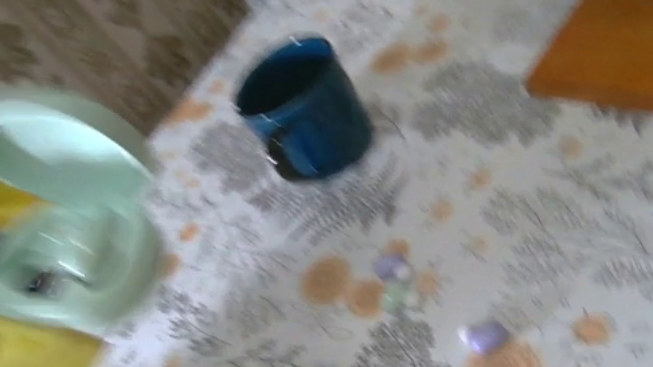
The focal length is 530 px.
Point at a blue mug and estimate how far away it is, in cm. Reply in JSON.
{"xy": [316, 93], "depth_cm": 37.4}
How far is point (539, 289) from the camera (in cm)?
30.9
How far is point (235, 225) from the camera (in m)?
0.470
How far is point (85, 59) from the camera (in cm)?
63.1
